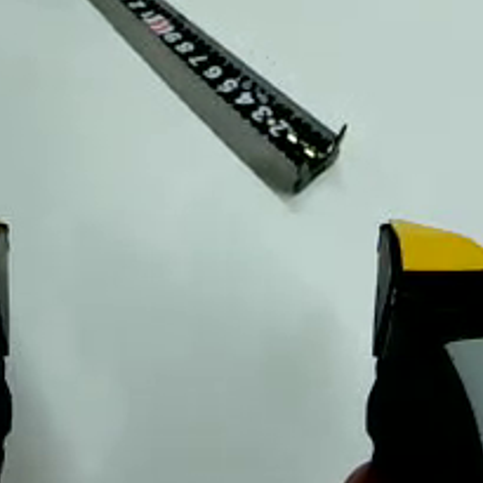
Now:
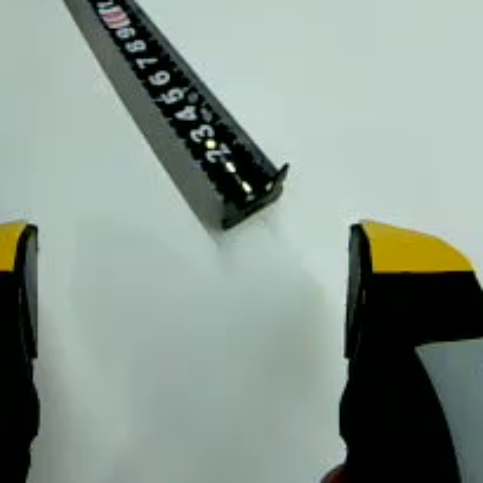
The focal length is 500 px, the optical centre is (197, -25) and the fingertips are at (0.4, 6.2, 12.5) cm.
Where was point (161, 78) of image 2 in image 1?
[214, 72]
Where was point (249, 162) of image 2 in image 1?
[309, 132]
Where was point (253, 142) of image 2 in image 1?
[308, 114]
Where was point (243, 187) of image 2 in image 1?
[307, 153]
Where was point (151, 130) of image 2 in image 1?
[214, 117]
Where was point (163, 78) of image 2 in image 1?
[216, 72]
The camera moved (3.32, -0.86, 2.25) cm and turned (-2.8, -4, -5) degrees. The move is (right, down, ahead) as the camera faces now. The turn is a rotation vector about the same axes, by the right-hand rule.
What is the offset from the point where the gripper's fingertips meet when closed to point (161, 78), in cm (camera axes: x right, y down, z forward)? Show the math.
Same point in image 1: (214, 72)
Lens distortion: small
With the camera's turn undone = (214, 72) rotated by (2.8, 4, 5) degrees = (241, 50)
Parallax in x = 241 - 161 = 80 px
Pixels from centre = 241 - 197 = 44 px
Depth = (focal length * move right - pixels from centre * move ahead) / parallax = (500 * 3.32 - 44 * 2.25) / 80 = (1660 - 99) / 80 = 1561 / 80 = 19.5 cm
Right of the camera = (x - centre x) * depth / focal length = (161 - 197) * 19.5 / 500 = -1.4 cm
Down from the camera = (y - centre y) * depth / focal length = (78 - (-25)) * 19.5 / 500 = 4.0 cm
From the fingertips = (right, down, depth) - fingertips = (-1.4, 4.0, 19.5) - (0.4, 6.2, 12.5) = (-1.8, -2.2, 7.0) cm
If I closed now, would that point be between the fingertips? no
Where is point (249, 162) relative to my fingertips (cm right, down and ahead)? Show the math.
Same point in image 1: (309, 132)
Lens distortion: noticeable, but triangulation still works here
With the camera's turn undone = (309, 132) rotated by (2.8, 4, 5) degrees = (331, 119)
Parallax in x = 331 - 249 = 82 px
Pixels from centre = 331 - 197 = 134 px
Depth = (focal length * move right - pixels from centre * move ahead) / parallax = (500 * 3.32 - 134 * 2.25) / 82 = (1660 - 301.5) / 82 = 1358.5 / 82 = 16.6 cm
Right of the camera ~ 1.8 cm
Down from the camera ~ 6.6 cm
From the fingertips = (right, down, depth) - fingertips = (1.8, 6.6, 16.6) - (0.4, 6.2, 12.5) = (1.4, 0.4, 4.1) cm
If I closed now, would that point be between the fingertips? no
